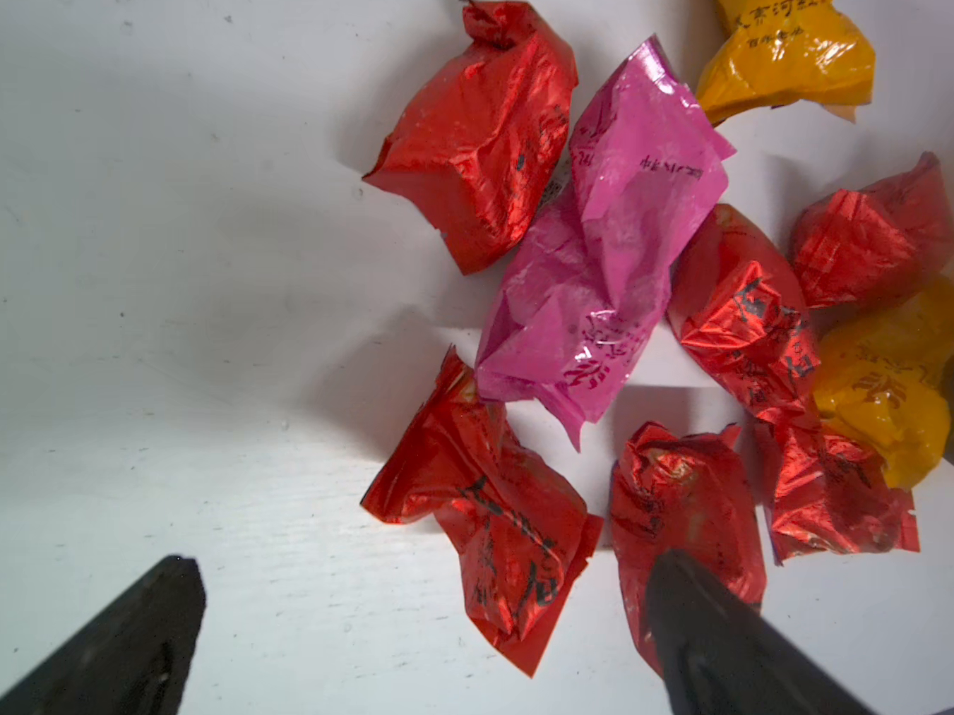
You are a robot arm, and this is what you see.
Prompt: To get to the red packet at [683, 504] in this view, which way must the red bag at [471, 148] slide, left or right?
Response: right

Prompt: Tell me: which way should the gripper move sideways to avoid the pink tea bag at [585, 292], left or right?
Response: left

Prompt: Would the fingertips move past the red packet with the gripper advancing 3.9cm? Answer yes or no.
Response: no

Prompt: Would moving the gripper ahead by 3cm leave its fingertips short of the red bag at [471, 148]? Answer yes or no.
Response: yes

